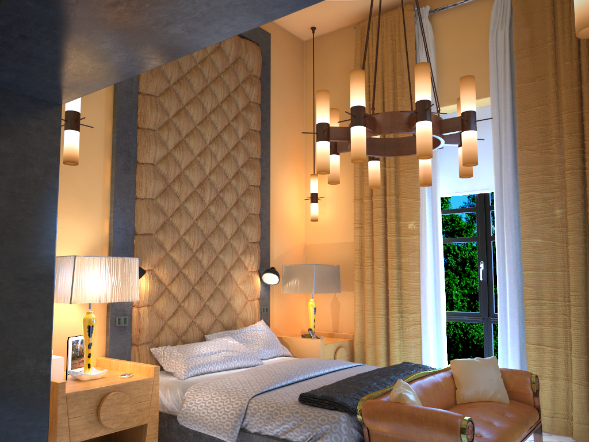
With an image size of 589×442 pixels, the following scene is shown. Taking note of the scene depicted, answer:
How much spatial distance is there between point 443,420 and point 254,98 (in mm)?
3817

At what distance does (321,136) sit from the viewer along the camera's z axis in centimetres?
321

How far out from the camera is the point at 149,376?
3427mm

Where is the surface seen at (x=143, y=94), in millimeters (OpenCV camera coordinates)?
(-1257, -1145, 4246)

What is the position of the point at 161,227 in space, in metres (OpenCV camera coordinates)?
(-1.12, -0.04, 4.31)

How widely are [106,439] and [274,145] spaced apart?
3.40 meters

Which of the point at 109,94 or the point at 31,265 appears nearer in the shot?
the point at 31,265

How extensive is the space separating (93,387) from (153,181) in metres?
1.77

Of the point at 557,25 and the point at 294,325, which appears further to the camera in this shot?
the point at 294,325

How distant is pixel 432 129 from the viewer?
307cm

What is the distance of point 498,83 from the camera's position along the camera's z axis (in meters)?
4.72

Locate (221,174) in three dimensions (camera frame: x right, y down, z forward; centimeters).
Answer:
(-70, -55, 486)

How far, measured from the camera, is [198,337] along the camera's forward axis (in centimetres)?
452

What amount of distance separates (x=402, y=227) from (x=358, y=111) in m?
2.42

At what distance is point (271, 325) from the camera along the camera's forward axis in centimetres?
548

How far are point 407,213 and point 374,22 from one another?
211cm

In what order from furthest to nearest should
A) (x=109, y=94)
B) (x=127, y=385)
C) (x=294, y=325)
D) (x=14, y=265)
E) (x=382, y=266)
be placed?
(x=294, y=325), (x=382, y=266), (x=109, y=94), (x=127, y=385), (x=14, y=265)

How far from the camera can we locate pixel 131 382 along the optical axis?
3.27 m

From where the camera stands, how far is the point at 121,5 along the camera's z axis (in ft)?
5.07

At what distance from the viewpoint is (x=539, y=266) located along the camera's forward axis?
435 cm

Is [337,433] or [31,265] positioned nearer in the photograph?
[31,265]

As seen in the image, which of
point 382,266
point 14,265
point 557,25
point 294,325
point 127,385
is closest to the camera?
point 14,265

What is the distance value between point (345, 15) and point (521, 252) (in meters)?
3.19
